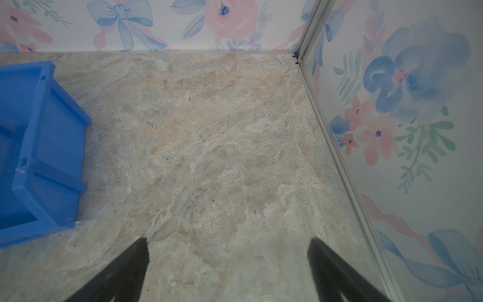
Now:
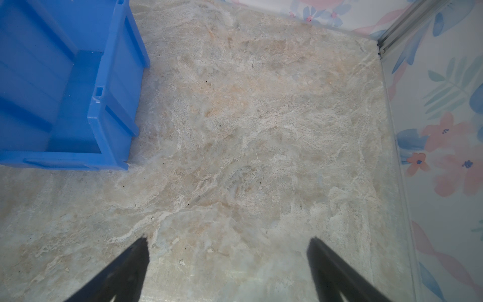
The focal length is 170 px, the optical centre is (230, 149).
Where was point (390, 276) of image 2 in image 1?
[348, 251]
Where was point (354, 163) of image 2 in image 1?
[295, 158]
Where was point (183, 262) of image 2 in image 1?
out of view
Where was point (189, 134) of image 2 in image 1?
[137, 175]
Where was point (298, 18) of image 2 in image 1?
[224, 50]
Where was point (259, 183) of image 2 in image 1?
[212, 201]
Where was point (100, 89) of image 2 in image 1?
[25, 159]
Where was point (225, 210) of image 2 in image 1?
[183, 237]
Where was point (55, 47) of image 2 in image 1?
out of view
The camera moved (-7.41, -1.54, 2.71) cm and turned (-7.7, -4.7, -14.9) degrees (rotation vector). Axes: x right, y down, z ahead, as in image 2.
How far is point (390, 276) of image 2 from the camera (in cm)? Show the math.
Same point in image 1: (348, 251)
Lens distortion: small, but non-square pixels can throw off triangulation
Estimated depth ≈ 27.3 cm
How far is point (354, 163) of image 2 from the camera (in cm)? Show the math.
Same point in image 1: (295, 158)
Lens distortion: small
With the camera's turn undone = (295, 158) rotated by (7.7, 4.7, 14.9) degrees = (309, 154)
Shift in x = 309 − 354 = -45 px
Pixels from centre = 309 − 230 = 79 px
Depth = (focal length × move right − pixels from centre × move ahead) ÷ shift = (170 × (-7.41) − 79 × 2.71) ÷ (-45) = (-1259.7 − 214.09) ÷ (-45) = -1473.79 ÷ (-45) = 32.8 cm
